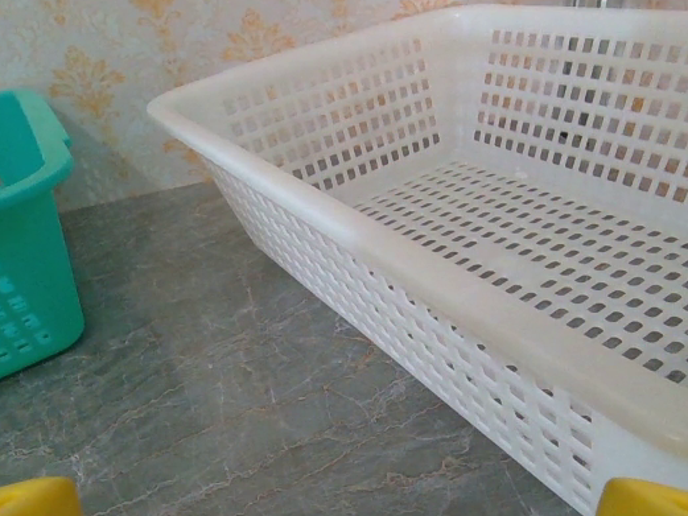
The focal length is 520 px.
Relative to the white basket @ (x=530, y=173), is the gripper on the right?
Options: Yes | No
No
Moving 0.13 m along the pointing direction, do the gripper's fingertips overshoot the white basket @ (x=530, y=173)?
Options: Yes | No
No
